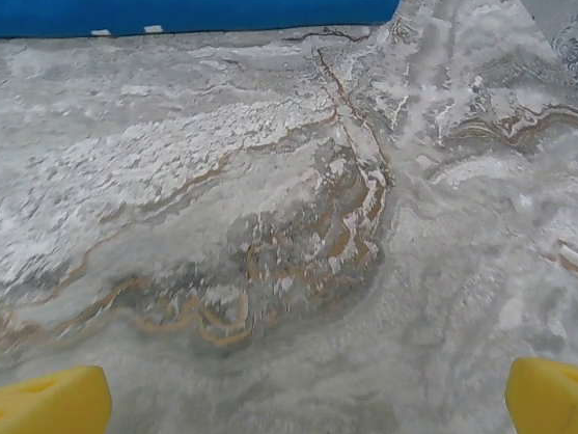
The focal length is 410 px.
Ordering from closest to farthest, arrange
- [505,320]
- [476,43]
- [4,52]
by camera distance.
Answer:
1. [505,320]
2. [4,52]
3. [476,43]

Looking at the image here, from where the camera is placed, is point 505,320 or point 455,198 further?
point 455,198

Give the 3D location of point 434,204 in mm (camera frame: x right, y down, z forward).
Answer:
(62, -6, 170)

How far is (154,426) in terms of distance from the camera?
12.2 centimetres

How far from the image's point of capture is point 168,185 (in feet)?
0.52

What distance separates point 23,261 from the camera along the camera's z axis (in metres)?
0.14

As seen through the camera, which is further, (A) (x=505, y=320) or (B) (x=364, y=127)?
(B) (x=364, y=127)

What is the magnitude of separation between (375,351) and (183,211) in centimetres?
8.7

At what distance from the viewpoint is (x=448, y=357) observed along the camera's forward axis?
0.470 feet

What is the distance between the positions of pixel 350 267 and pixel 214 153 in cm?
7.1

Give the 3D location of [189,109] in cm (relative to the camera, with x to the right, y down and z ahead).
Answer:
(-4.2, -4.5, 17.3)

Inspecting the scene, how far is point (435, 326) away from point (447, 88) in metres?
0.12

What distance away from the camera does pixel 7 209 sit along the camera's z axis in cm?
14.5

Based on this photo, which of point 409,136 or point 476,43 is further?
point 476,43

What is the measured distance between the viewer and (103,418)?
93mm

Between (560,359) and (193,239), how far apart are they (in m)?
0.15

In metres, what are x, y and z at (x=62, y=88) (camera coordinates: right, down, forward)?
(-0.092, -0.052, 0.169)

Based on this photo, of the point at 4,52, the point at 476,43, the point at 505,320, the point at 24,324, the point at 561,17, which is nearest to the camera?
the point at 24,324

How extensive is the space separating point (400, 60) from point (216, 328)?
0.16 meters

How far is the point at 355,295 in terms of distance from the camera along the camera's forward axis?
148mm

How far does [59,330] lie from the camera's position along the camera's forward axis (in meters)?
0.13

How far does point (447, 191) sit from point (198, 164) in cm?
10.6

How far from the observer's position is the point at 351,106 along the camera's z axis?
0.611ft
